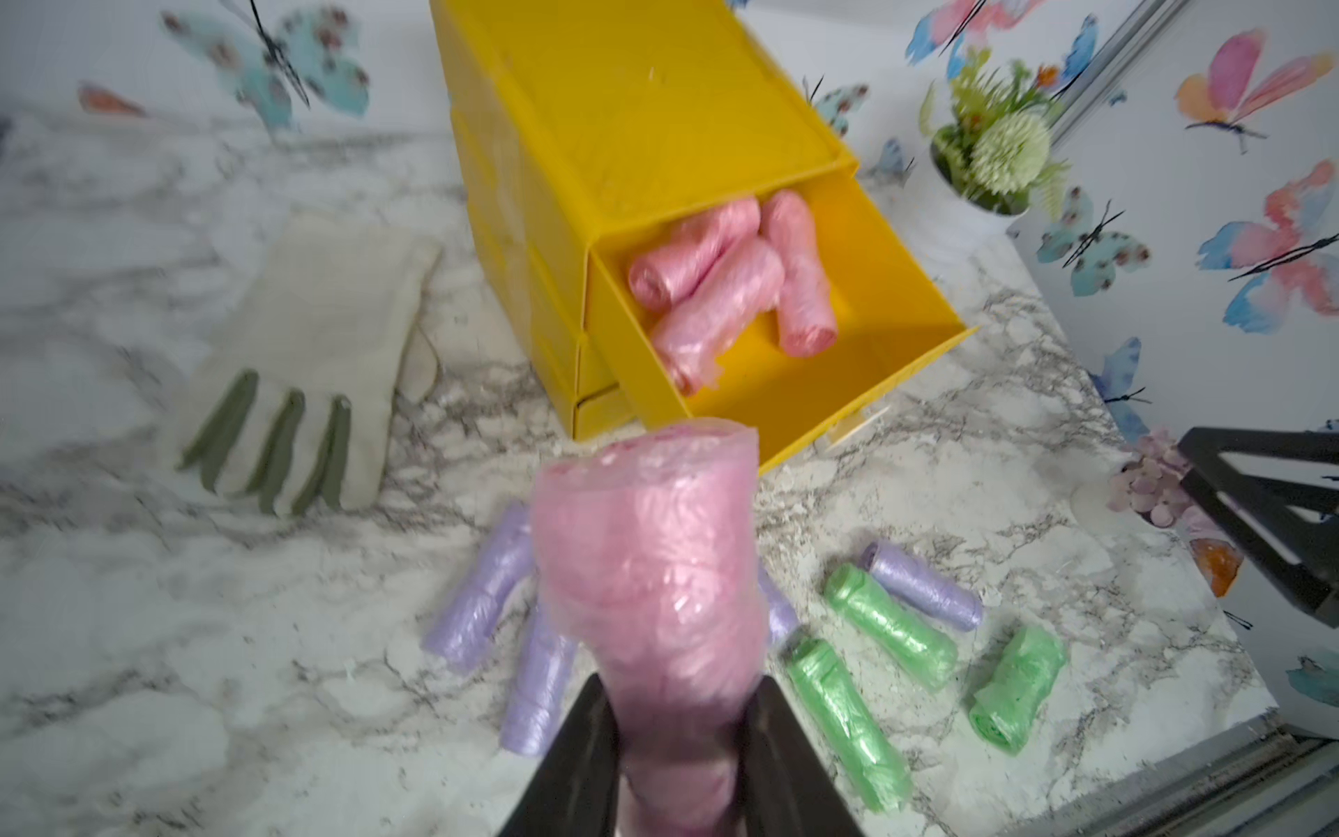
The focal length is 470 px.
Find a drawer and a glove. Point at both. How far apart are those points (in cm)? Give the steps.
Drawer: at (899, 326), depth ≈ 30.0 cm
Glove: at (281, 416), depth ≈ 34.3 cm
Difference across the image ≈ 43.5 cm
Depth difference = 34.3 − 30.0 = 4.3 cm
Straight-line distance = √(difference across the image² + depth difference²) = √(43.5² + 4.3²) = 43.7 cm
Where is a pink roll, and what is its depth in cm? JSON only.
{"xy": [667, 271], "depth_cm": 25.1}
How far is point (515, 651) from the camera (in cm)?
32.9
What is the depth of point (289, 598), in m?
0.311
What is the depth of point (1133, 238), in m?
0.592
